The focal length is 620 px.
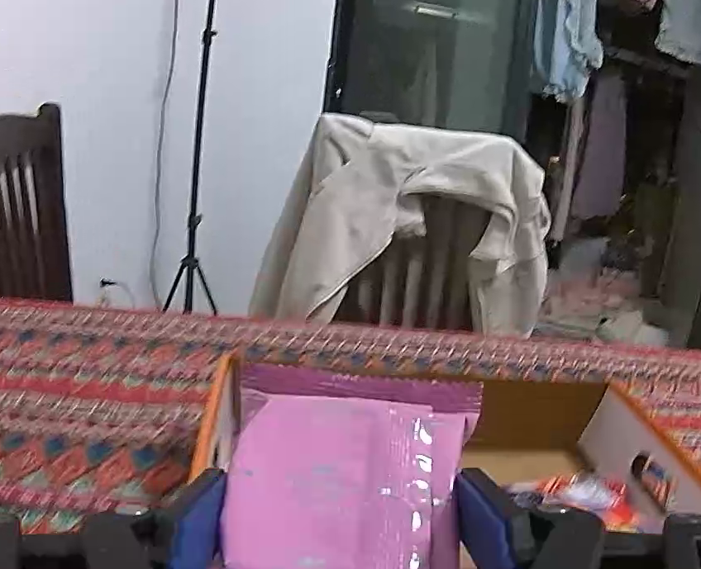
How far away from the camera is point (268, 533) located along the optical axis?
125mm

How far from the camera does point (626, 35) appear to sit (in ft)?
9.510

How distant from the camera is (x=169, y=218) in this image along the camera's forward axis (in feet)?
6.070

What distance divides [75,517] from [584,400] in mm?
414

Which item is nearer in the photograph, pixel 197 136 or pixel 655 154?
pixel 197 136

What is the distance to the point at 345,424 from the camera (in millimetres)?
148

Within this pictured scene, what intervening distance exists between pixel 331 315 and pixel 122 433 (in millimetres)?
822

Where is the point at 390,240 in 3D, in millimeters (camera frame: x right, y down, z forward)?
(82, -90, 1268)

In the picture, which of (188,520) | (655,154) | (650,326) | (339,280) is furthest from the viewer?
(655,154)

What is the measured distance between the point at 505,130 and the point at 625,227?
7.303 feet

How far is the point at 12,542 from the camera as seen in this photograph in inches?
3.10

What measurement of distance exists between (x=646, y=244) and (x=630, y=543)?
14.000 ft

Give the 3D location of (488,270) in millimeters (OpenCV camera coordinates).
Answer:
(292, -32, 1293)

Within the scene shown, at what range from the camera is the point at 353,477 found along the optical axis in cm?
13.7

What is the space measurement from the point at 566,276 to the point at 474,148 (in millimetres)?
2786

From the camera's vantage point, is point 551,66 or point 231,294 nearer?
point 231,294

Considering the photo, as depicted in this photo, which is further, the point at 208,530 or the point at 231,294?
the point at 231,294

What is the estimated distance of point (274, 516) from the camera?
12.8cm

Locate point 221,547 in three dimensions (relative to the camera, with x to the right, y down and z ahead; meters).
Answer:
(-0.028, 0.056, 0.121)

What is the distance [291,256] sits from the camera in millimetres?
1299

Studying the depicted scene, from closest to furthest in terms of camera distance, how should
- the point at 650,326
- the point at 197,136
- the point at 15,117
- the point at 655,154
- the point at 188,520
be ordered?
the point at 188,520, the point at 15,117, the point at 197,136, the point at 650,326, the point at 655,154

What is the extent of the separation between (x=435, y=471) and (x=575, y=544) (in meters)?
0.055

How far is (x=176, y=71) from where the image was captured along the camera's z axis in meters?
1.716
